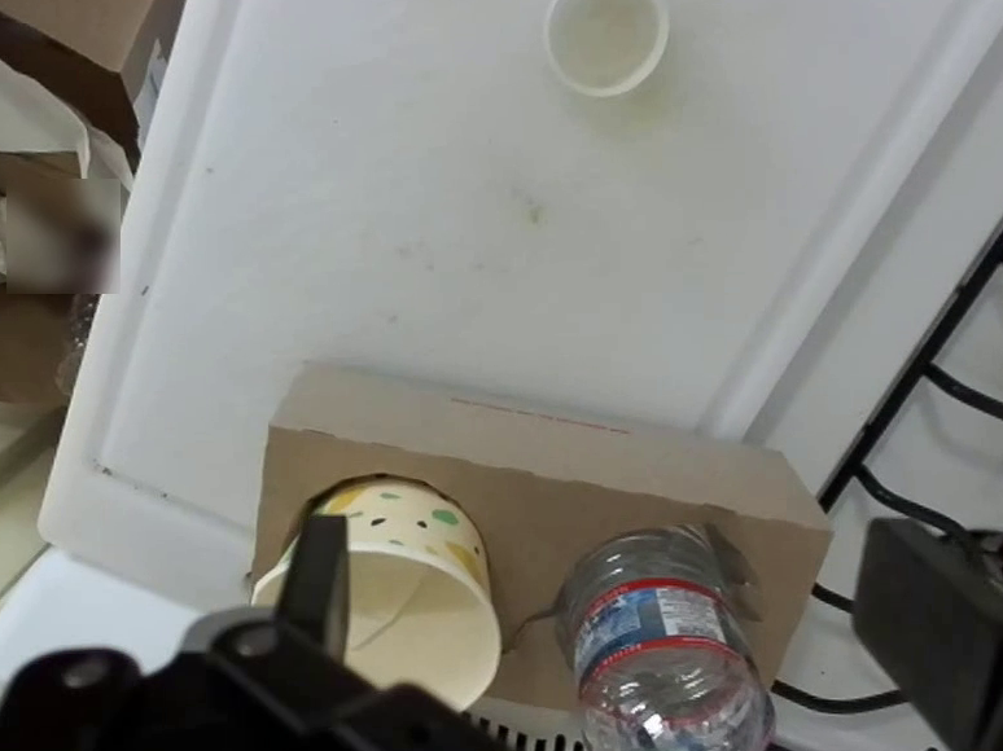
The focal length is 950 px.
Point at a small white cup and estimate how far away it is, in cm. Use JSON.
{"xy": [607, 35], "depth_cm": 35.4}
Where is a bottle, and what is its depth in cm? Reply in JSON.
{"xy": [666, 641], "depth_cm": 31.0}
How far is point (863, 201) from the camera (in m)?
0.38
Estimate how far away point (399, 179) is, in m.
0.39
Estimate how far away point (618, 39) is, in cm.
35.5
